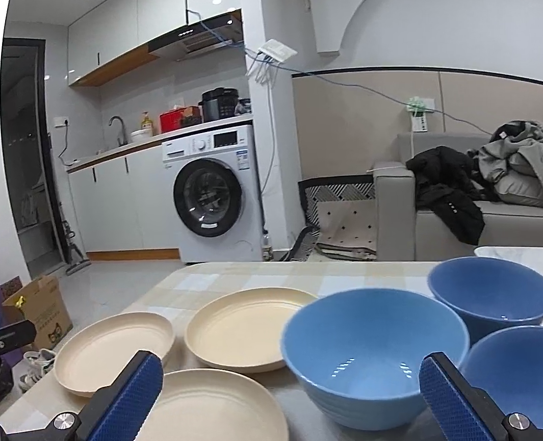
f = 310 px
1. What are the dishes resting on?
They are on a table with a pale checked surface.
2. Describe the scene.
Cream plates and blue bowls sit on a table in the foreground, with gripper fingers at the bottom edge. Behind them is a room with a white washing machine set under a counter with white cabinets. On the right, dark and grey clothes are piled on a grey sofa.
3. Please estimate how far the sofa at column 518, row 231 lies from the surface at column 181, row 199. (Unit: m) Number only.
2.11
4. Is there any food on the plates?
No, the plates are empty.
